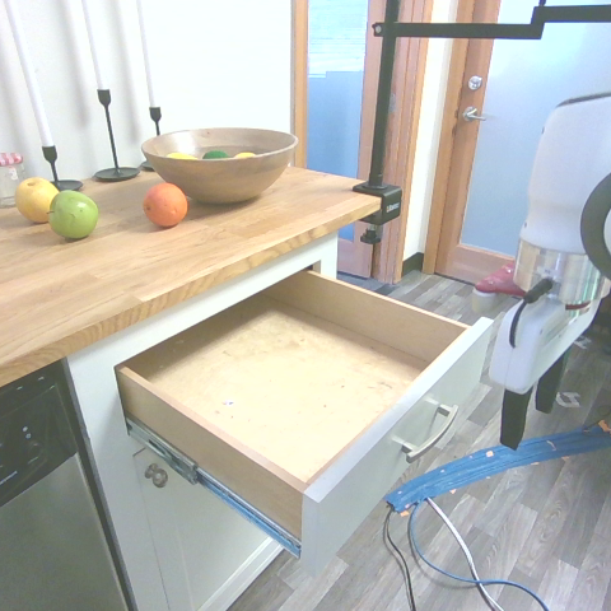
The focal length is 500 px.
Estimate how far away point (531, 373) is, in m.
0.446
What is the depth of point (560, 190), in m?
0.428
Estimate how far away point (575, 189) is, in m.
0.420
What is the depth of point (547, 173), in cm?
43.6
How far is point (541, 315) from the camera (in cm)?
43.9
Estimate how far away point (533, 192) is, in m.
0.455
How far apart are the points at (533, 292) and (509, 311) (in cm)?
2.6
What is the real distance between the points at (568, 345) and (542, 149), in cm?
20.7
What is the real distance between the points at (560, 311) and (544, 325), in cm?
3.9
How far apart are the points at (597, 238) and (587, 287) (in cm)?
11.4
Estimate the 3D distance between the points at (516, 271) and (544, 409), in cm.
19.9
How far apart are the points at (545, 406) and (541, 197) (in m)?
0.269
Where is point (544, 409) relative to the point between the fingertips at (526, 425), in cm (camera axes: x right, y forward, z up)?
3.2, 2.1, 1.4
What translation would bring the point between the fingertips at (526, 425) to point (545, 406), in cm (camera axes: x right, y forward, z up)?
3.2, 1.9, 1.8
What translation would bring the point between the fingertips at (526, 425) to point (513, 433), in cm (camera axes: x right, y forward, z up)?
-3.4, -4.2, 0.2
